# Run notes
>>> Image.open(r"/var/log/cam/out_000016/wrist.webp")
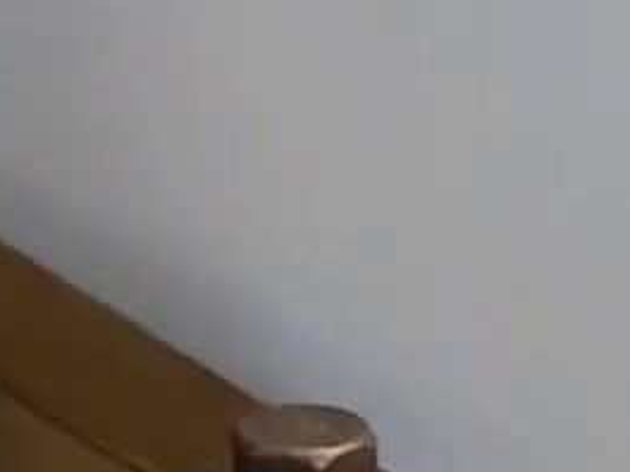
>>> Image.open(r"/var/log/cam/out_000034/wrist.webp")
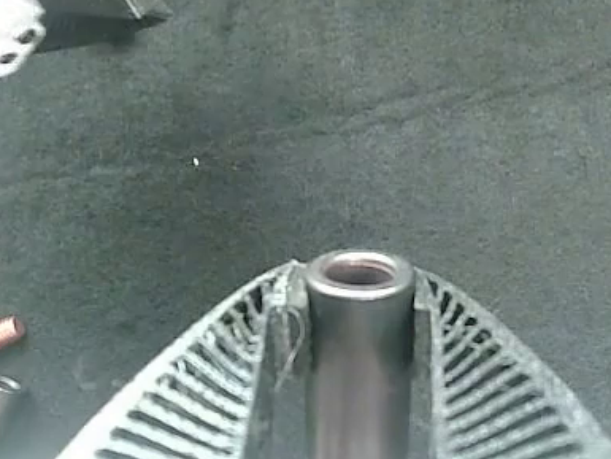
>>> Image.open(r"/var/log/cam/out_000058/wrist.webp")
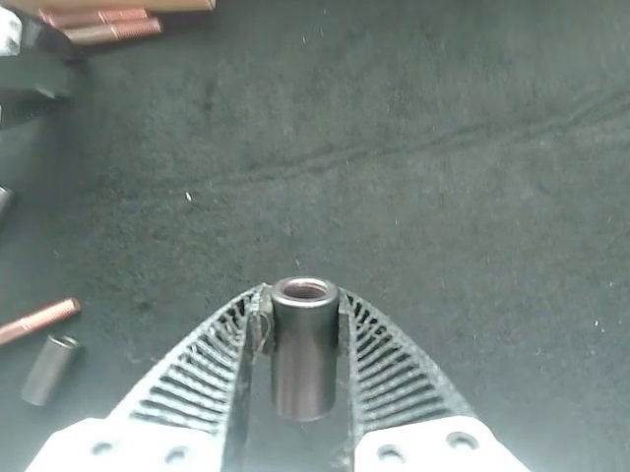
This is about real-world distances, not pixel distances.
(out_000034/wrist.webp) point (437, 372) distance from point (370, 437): 3cm
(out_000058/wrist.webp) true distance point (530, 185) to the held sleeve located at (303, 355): 16cm
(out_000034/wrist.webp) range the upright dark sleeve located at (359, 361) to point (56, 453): 18cm
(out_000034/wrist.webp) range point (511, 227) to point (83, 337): 16cm
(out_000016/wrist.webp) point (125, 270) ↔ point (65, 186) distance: 3cm
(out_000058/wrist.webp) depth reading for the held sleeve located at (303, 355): 12cm
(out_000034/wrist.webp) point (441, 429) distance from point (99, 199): 22cm
